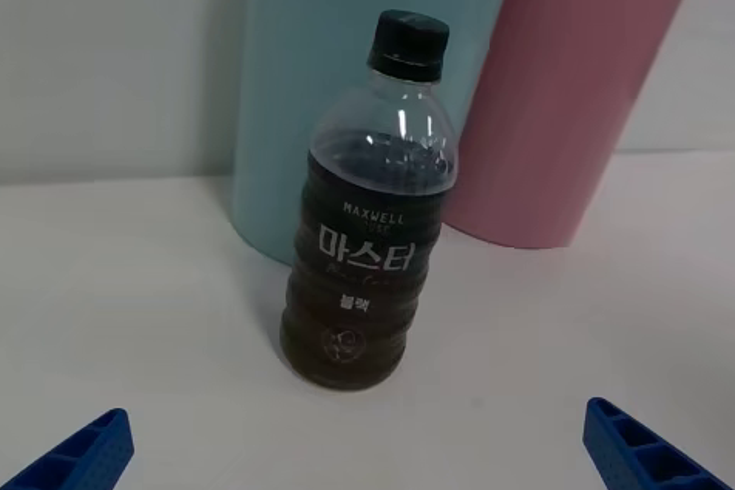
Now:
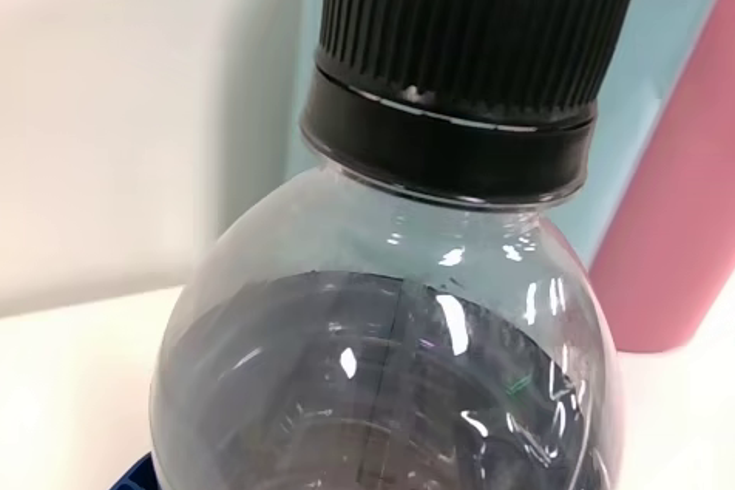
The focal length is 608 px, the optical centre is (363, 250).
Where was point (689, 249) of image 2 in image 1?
[547, 157]
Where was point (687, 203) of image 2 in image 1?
[541, 118]
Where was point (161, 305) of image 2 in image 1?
[156, 184]
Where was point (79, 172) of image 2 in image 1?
[102, 75]
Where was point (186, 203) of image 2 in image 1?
[177, 108]
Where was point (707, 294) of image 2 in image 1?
[572, 200]
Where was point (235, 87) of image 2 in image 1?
[215, 22]
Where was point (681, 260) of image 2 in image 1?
[543, 166]
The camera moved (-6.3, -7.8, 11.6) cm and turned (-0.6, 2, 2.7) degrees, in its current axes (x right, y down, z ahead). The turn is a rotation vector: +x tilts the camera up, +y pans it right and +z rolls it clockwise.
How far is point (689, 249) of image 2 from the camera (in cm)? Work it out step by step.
Same point in image 1: (547, 157)
Lens distortion: small
Without the rotation = (547, 157) rotated by (0.6, -2, -2.7) degrees = (520, 143)
Disparity in x = 520 - 689 = -169 px
Pixels from centre = 520 - 363 = 157 px
Depth = (focal length · move right - pixels from centre · move ahead) / disparity = (608 · (-6.3) - 157 · 11.6) / (-169) = (-3830.4 - 1821.2) / (-169) = -5651.6 / (-169) = 33.4 cm
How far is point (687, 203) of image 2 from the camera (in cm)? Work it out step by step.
Same point in image 1: (541, 118)
Lens distortion: small
Without the rotation = (541, 118) rotated by (0.6, -2, -2.7) degrees = (512, 105)
Disparity in x = 512 - 687 = -175 px
Pixels from centre = 512 - 363 = 149 px
Depth = (focal length · move right - pixels from centre · move ahead) / disparity = (608 · (-6.3) - 149 · 11.6) / (-175) = (-3830.4 - 1728.4) / (-175) = -5558.8 / (-175) = 31.8 cm
